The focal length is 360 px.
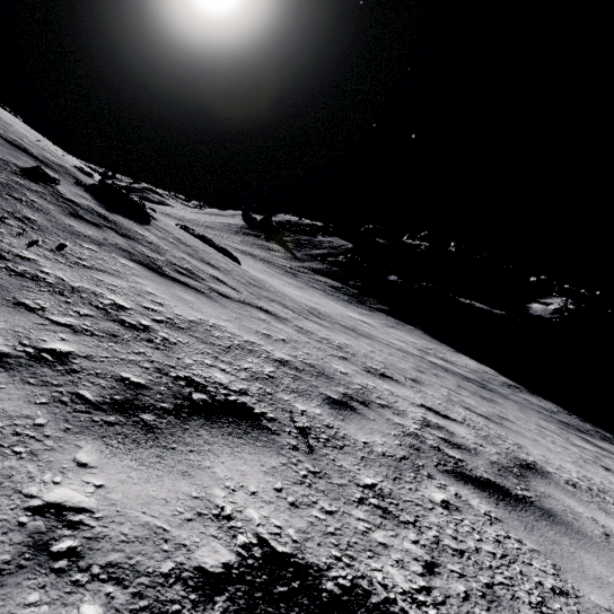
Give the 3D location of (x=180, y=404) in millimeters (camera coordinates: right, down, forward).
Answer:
(-652, 503, 1829)

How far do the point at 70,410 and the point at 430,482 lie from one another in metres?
2.20

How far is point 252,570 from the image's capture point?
1.12m

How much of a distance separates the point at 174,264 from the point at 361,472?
4448 mm

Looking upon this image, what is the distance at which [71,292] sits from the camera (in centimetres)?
248

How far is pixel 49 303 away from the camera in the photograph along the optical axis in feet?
7.10

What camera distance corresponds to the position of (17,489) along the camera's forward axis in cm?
99

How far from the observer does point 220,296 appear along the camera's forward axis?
517 centimetres

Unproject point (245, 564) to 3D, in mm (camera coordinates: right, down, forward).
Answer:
(-197, 825, 1133)

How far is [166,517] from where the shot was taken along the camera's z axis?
3.78ft

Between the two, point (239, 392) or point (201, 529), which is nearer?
point (201, 529)

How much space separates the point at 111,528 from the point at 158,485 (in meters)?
0.24

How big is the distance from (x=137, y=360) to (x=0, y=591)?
1345mm

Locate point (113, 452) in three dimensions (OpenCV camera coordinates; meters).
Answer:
(-0.71, 0.53, 1.30)

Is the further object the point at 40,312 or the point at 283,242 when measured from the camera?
the point at 283,242

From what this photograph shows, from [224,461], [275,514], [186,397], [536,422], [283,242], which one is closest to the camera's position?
[275,514]

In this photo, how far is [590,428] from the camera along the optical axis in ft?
63.7

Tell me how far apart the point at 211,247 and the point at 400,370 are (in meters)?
6.40

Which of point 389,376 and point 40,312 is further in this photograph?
point 389,376

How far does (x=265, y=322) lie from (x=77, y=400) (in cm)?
353

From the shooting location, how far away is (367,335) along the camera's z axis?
13433 millimetres

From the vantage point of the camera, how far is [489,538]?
6.77 feet

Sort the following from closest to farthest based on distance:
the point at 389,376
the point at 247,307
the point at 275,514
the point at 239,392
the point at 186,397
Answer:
1. the point at 275,514
2. the point at 186,397
3. the point at 239,392
4. the point at 247,307
5. the point at 389,376
